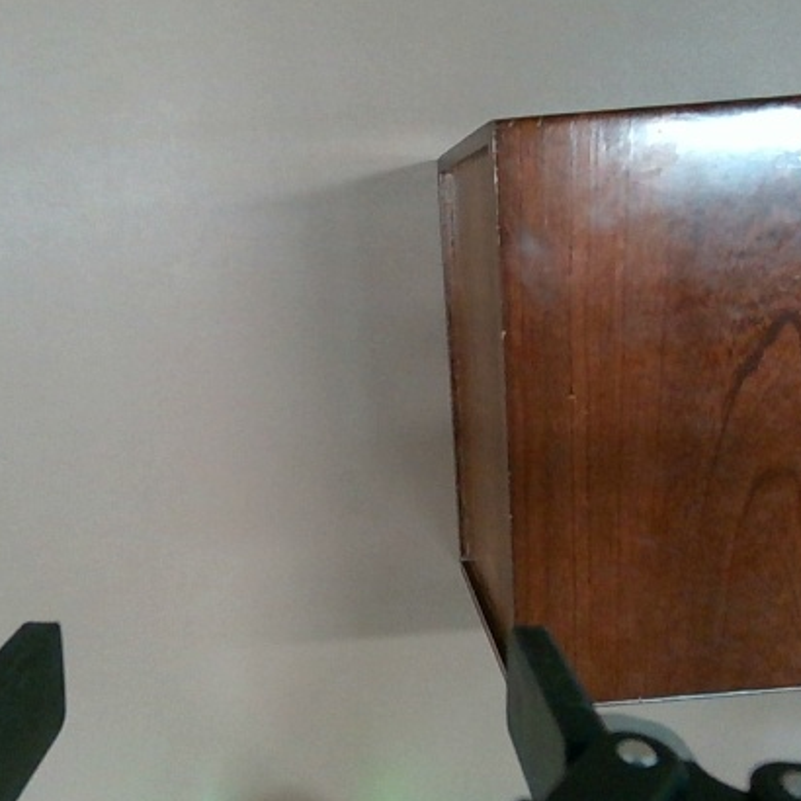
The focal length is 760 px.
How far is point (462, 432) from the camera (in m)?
0.61
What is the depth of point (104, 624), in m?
0.68
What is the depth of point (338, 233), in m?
0.61
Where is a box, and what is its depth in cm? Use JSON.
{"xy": [717, 393], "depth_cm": 42.1}
